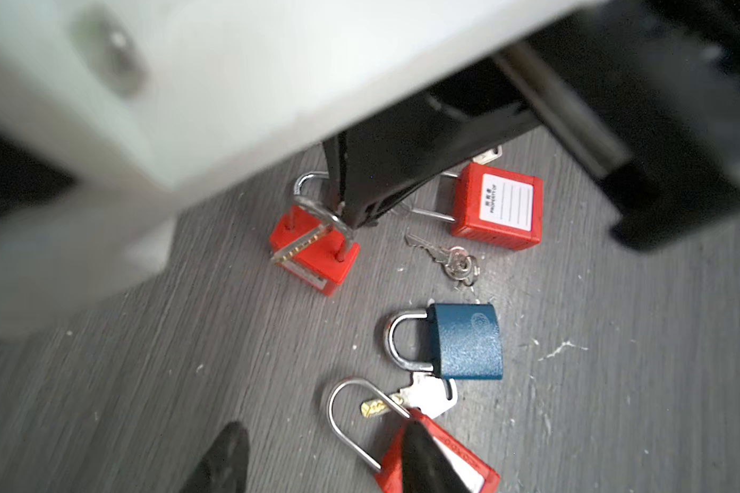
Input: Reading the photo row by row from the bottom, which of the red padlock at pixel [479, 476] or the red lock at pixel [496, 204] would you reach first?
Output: the red padlock
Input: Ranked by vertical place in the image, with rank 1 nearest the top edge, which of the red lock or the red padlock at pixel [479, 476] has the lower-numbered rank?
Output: the red lock
